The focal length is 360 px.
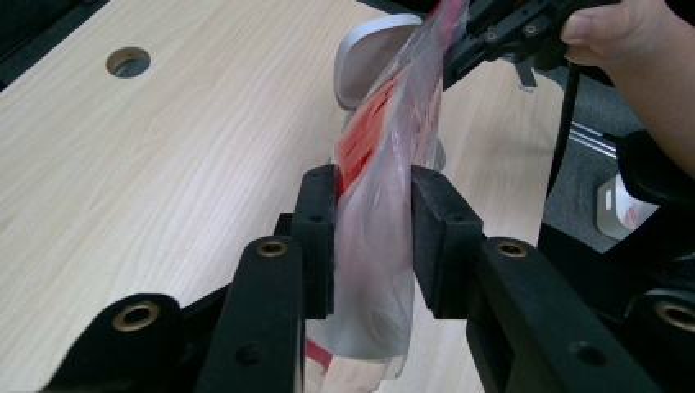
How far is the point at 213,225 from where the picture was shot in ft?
1.152

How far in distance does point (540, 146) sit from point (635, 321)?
0.435 meters

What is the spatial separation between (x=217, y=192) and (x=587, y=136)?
54.11 inches

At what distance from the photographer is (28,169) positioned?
0.353 metres

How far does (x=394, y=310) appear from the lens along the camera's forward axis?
9.9 cm

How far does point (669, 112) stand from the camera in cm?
31.1

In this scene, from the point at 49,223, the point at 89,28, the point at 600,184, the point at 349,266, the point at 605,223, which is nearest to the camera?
the point at 349,266

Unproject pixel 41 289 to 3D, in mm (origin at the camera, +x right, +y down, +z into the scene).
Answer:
(-267, 81, 309)

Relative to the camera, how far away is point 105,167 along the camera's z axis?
0.363m

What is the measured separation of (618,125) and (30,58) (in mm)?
2087

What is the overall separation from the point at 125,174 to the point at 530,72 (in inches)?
20.49

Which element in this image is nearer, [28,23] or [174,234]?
[174,234]

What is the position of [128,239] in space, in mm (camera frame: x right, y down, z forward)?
(-207, 41, 335)

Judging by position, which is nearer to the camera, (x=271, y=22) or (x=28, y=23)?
(x=271, y=22)

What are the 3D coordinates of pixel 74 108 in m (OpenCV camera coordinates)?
(-0.299, -0.097, 0.387)

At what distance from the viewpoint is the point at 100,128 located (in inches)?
15.00

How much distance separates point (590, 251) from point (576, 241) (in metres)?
0.021

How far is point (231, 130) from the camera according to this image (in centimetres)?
39.9

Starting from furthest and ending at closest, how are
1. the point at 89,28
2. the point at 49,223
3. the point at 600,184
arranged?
the point at 600,184
the point at 89,28
the point at 49,223

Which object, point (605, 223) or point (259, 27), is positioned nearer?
point (259, 27)

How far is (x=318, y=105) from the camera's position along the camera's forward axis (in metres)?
0.428

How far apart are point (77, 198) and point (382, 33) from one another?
0.326 meters

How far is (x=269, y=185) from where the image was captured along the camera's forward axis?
1.232 ft
